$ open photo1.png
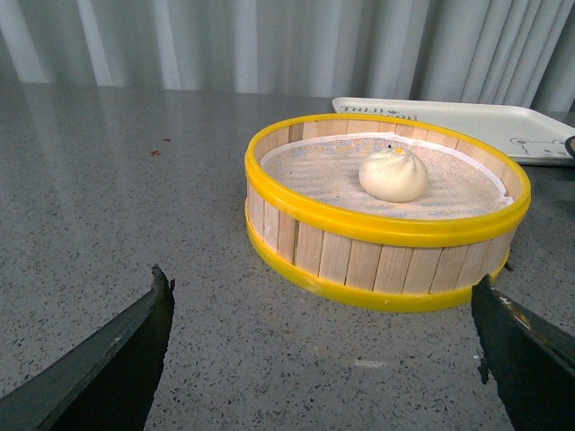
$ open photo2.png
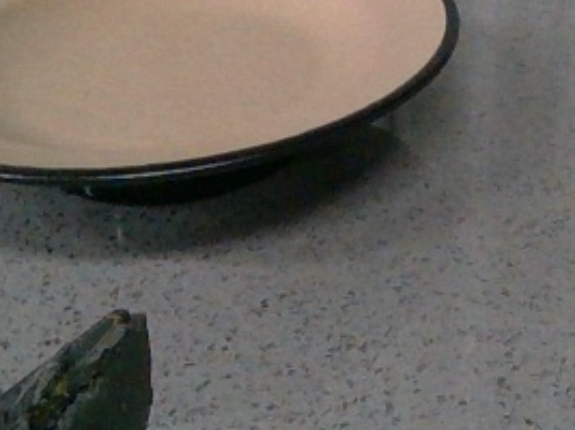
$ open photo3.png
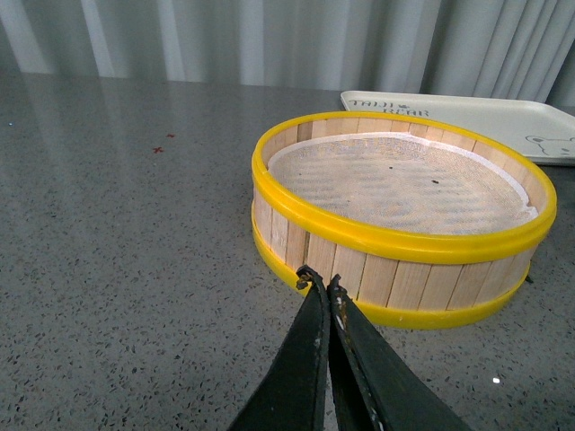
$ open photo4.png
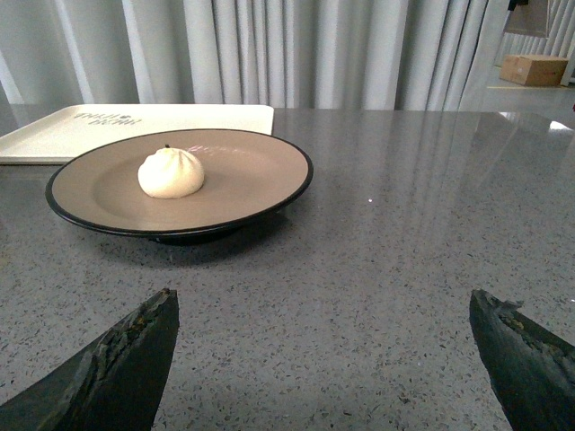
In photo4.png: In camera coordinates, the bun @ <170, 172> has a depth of 12.2 inches.
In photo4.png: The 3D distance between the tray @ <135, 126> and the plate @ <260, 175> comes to 13.3 inches.
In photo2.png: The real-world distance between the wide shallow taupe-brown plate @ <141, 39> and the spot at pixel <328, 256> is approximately 6.1 inches.
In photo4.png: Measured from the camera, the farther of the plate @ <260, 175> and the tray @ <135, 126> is the tray.
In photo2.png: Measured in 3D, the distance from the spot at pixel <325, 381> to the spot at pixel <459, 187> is 4.1 inches.
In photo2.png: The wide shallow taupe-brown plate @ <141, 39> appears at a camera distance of 15.0 inches.
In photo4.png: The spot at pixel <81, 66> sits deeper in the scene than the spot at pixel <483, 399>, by 19.5 inches.
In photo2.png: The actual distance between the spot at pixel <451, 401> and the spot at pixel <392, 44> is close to 6.0 inches.
